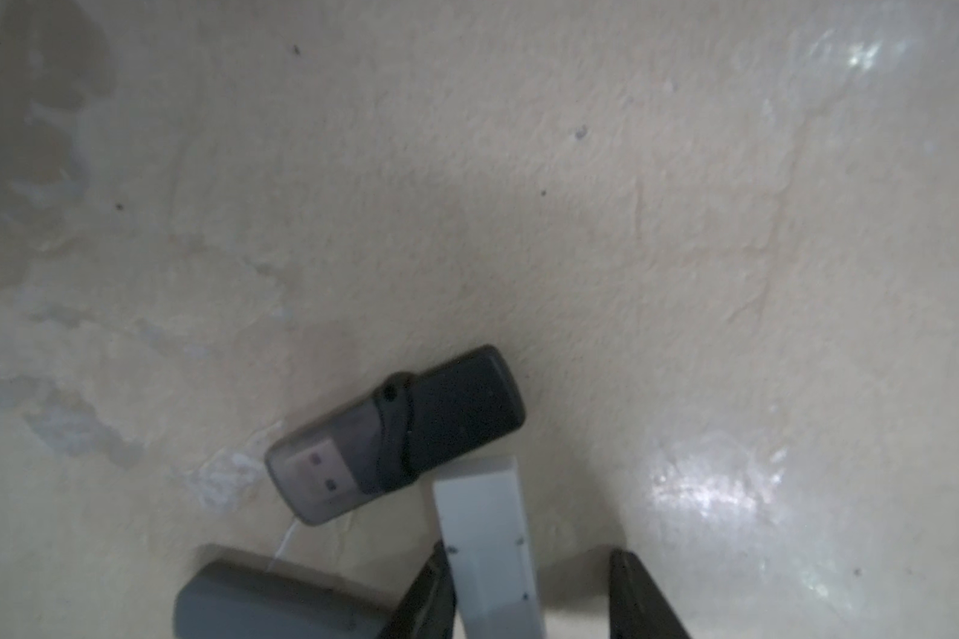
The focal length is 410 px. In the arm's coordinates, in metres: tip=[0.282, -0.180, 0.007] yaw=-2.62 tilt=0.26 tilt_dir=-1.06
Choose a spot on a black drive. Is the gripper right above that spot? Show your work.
Black drive: at (408, 430)
Where the gripper would land: (541, 574)
Offset right in the image ≈ -0.025 m
Offset up in the image ≈ 0.039 m
Image right, in the arm's axes = (cos(yaw), sin(yaw)) = (cos(-2.62), sin(-2.62)) = (-0.867, -0.498)
Image up, in the arm's axes = (-sin(yaw), cos(yaw)) = (0.498, -0.867)
Move = offset right * image right + offset up * image up = -0.025 * (-0.867, -0.498) + 0.039 * (0.498, -0.867) = (0.041, -0.021) m
Goal = tip + move = (0.282, -0.180) + (0.041, -0.021) = (0.323, -0.201) m
Length of the move = sqrt(0.041^2 + (-0.021)^2) = 0.046 m
Lined up (within 0.02 m)? 0.046 >= 0.02, so no
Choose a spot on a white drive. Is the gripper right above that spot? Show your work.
White drive: at (495, 575)
Where the gripper would land: (541, 574)
Offset right in the image ≈ -0.010 m
Offset up in the image ≈ 0.009 m
Image right, in the arm's axes = (cos(yaw), sin(yaw)) = (cos(-2.62), sin(-2.62)) = (-0.867, -0.498)
Image up, in the arm's axes = (-sin(yaw), cos(yaw)) = (0.498, -0.867)
Move = offset right * image right + offset up * image up = -0.010 * (-0.867, -0.498) + 0.009 * (0.498, -0.867) = (0.013, -0.003) m
Goal = tip + move = (0.282, -0.180) + (0.013, -0.003) = (0.295, -0.183) m
Length of the move = sqrt(0.013^2 + (-0.003)^2) = 0.013 m
Lined up (within 0.02 m)? 0.013 < 0.02, so yes
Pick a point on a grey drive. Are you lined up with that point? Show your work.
Grey drive: at (269, 613)
Where the gripper would land: (541, 574)
Offset right in the image ≈ -0.060 m
Offset up in the image ≈ -0.004 m
Image right, in the arm's axes = (cos(yaw), sin(yaw)) = (cos(-2.62), sin(-2.62)) = (-0.867, -0.498)
Image up, in the arm's axes = (-sin(yaw), cos(yaw)) = (0.498, -0.867)
Move = offset right * image right + offset up * image up = -0.060 * (-0.867, -0.498) + (-0.004) * (0.498, -0.867) = (0.050, 0.033) m
Goal = tip + move = (0.282, -0.180) + (0.050, 0.033) = (0.332, -0.147) m
Length of the move = sqrt(0.050^2 + 0.033^2) = 0.060 m
Lined up (within 0.02 m)? 0.060 >= 0.02, so no
